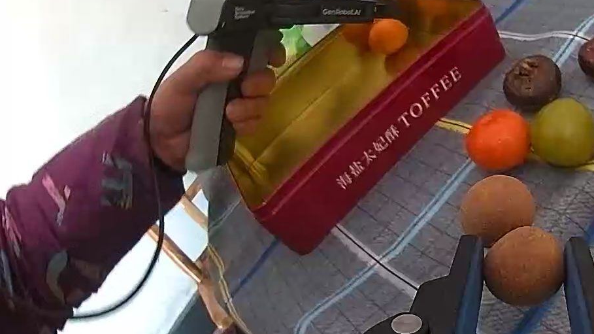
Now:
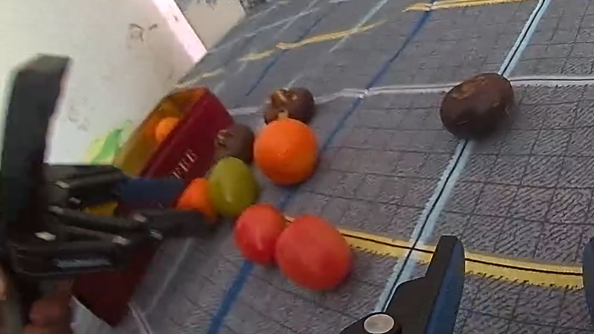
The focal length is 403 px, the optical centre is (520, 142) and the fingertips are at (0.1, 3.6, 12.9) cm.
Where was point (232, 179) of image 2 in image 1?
[576, 126]
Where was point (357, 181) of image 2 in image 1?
out of view
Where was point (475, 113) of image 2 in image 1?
out of view
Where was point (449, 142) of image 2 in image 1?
out of view
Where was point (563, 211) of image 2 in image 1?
out of view
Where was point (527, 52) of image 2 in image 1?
out of view
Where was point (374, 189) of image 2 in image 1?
out of view
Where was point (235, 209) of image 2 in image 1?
[573, 160]
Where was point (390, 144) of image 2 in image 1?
out of view
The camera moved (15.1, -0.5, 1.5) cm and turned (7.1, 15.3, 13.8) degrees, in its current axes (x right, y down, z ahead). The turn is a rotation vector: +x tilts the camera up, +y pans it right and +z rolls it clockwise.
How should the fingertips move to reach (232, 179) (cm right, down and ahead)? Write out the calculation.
In image 1: (576, 126)
Lens distortion: too large to triangulate
Estimated depth ~ 19.8 cm
Right of the camera ~ -17.5 cm
Down from the camera ~ 2.2 cm
From the fingertips = (right, down, depth) - fingertips = (-17.5, 2.2, 19.8) - (0.1, 3.6, 12.9) = (-17.6, -1.4, 6.9) cm
Between the fingers? no
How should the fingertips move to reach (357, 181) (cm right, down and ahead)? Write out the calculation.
In image 1: out of view, so can't triangulate
Estimated depth ~ 20.5 cm
Right of the camera ~ -8.8 cm
Down from the camera ~ 2.1 cm
From the fingertips = (right, down, depth) - fingertips = (-8.8, 2.1, 20.5) - (0.1, 3.6, 12.9) = (-8.9, -1.5, 7.6) cm
Between the fingers? no
